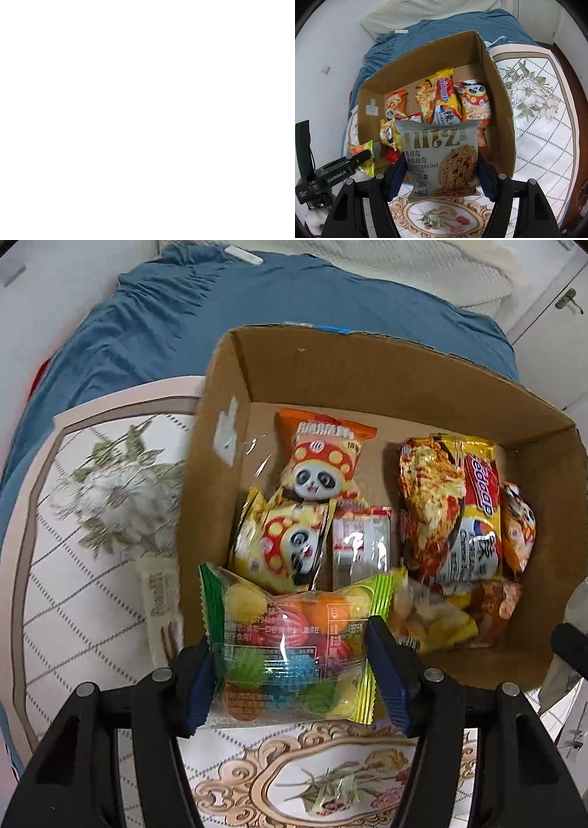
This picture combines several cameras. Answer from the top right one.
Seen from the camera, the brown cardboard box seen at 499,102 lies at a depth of 16.1 cm.
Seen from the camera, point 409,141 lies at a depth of 10.3 cm.
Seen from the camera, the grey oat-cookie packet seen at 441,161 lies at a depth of 9.7 cm.
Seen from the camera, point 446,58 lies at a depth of 21.9 cm.
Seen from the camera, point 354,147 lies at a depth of 18.4 cm.
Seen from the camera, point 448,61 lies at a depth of 22.9 cm.
